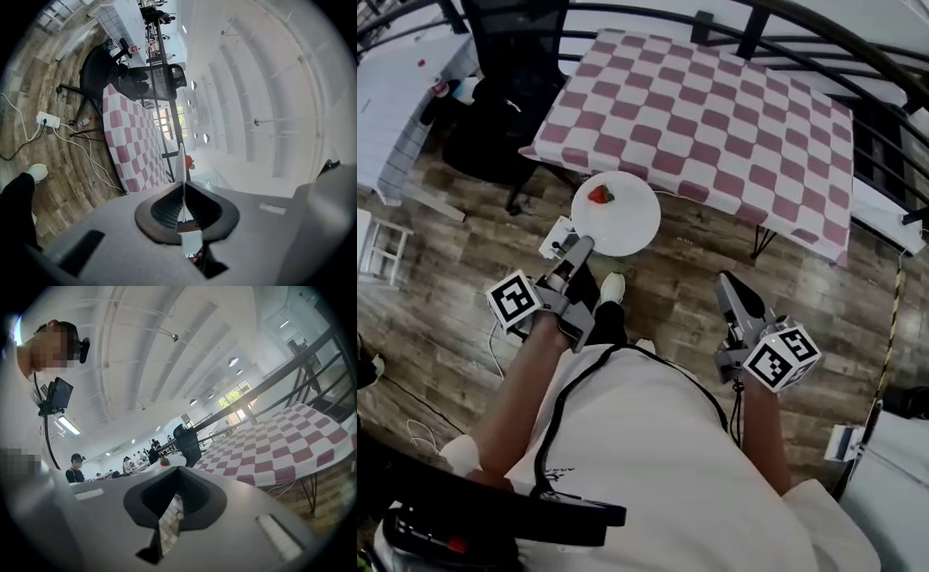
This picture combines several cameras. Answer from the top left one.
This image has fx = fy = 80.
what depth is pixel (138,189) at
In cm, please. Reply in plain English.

The camera sees pixel (138,189) at a depth of 42.3 cm.

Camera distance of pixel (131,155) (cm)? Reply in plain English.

Seen from the camera, pixel (131,155) lies at a depth of 43.6 cm.

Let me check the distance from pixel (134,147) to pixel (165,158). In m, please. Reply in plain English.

The 3D distance between pixel (134,147) and pixel (165,158) comes to 0.720 m.

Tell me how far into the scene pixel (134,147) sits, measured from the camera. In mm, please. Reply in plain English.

The distance from the camera to pixel (134,147) is 486 mm.

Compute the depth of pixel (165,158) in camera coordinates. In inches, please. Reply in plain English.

Along the camera's viewing axis, pixel (165,158) is 46.2 in out.

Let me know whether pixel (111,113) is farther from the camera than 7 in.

yes

